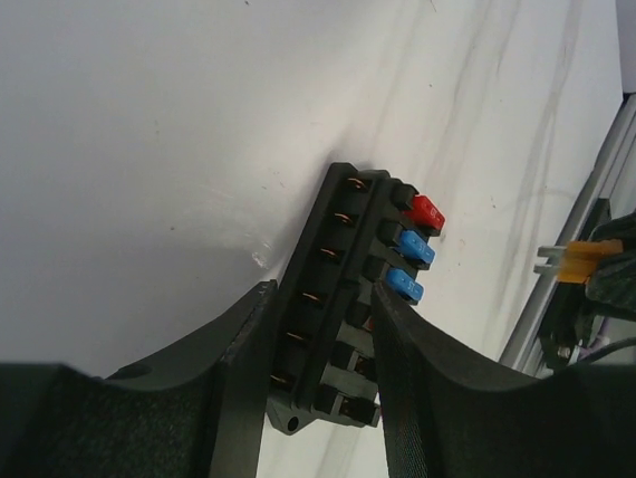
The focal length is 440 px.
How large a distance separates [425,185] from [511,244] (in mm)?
127

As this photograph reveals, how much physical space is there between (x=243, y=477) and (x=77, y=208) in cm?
7.9

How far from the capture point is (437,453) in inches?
2.37

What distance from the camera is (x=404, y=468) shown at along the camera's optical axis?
82 mm

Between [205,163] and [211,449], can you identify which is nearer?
[211,449]

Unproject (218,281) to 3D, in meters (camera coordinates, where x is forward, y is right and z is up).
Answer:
(0.147, -0.033, -0.014)

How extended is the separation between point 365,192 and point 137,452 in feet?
0.431

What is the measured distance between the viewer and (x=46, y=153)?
0.356ft

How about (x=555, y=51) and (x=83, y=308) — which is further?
(x=555, y=51)

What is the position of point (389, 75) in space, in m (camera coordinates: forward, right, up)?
(0.200, 0.033, 0.075)

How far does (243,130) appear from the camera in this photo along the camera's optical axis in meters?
0.148

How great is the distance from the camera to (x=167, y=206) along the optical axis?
13.2 cm

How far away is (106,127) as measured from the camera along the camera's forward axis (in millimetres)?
118

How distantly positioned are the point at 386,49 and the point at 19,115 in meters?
0.149

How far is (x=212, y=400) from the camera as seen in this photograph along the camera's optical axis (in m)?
0.071

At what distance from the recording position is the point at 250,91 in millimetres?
148

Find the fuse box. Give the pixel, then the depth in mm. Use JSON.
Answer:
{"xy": [341, 266], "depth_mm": 158}
